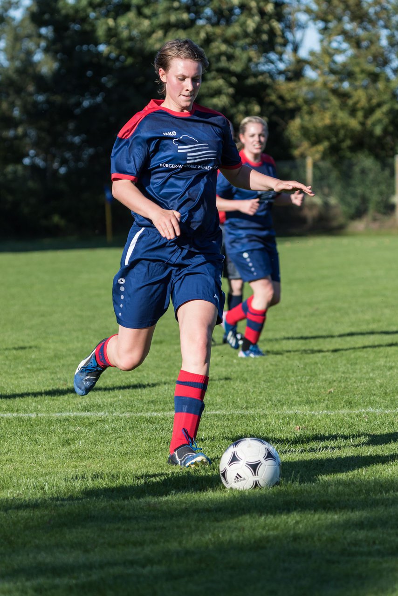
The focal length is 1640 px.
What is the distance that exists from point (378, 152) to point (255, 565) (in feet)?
237

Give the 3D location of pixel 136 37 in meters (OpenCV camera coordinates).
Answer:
(-2.90, -12.12, 76.37)

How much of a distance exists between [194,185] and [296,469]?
5.55ft

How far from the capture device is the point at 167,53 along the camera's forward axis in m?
8.84

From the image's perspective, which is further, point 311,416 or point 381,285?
point 381,285

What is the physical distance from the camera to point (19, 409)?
1195 cm

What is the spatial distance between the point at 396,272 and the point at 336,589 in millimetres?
29464

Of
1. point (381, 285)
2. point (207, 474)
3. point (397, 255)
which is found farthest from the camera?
point (397, 255)

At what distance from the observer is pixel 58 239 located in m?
75.7

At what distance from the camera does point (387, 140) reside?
76000mm

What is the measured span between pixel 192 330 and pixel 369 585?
3.57 meters

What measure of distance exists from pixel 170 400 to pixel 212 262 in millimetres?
3542

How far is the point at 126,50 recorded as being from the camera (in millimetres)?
76750

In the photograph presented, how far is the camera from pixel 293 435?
1002cm

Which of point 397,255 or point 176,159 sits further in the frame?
point 397,255

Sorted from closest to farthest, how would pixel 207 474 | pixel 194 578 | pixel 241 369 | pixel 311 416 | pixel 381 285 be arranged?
1. pixel 194 578
2. pixel 207 474
3. pixel 311 416
4. pixel 241 369
5. pixel 381 285

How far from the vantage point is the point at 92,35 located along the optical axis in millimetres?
78625

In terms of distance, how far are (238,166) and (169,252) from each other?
1.09 m

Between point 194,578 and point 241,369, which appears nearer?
point 194,578

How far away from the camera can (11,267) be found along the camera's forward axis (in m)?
40.9

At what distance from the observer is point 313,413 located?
1130 cm

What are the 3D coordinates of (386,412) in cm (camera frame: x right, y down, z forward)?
(128, 79, 1126)

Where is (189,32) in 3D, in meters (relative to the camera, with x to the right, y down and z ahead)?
(-0.41, -11.91, 73.56)
